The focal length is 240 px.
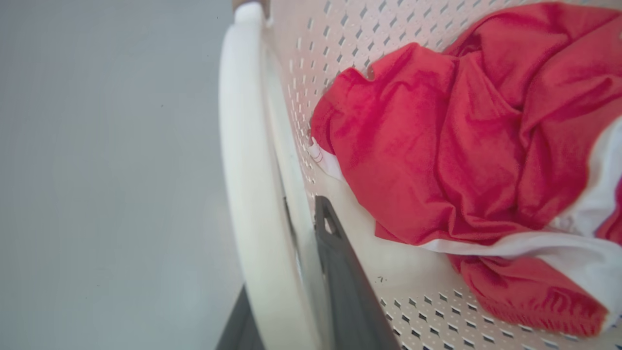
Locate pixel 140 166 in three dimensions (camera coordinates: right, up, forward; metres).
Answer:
(-0.147, -0.001, 0.204)

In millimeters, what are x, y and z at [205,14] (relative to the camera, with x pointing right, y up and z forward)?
(-95, 139, 215)

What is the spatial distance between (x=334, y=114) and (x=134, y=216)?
0.622ft

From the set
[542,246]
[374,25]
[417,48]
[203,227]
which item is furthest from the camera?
[203,227]

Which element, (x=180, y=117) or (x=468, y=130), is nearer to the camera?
(x=468, y=130)

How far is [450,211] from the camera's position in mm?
161

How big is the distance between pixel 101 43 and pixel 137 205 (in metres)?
0.155

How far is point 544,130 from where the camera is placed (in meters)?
0.132

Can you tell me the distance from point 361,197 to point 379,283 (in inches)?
2.75

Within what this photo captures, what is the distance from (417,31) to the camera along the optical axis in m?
0.167

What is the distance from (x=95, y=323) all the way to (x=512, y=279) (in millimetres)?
312

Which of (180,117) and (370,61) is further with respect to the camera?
(180,117)

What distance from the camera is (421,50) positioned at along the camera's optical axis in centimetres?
17.4

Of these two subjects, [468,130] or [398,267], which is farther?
[398,267]

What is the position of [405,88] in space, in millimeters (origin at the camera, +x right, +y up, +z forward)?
(73, 59, 179)

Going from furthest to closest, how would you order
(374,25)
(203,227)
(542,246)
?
(203,227) → (374,25) → (542,246)

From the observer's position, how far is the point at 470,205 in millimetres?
157

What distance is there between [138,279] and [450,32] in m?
0.319

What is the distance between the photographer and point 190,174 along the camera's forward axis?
0.204 m

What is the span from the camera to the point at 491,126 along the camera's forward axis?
15.1cm

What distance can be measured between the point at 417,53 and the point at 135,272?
0.288 metres

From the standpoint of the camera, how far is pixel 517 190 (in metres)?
0.143

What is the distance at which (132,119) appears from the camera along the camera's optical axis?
207 millimetres
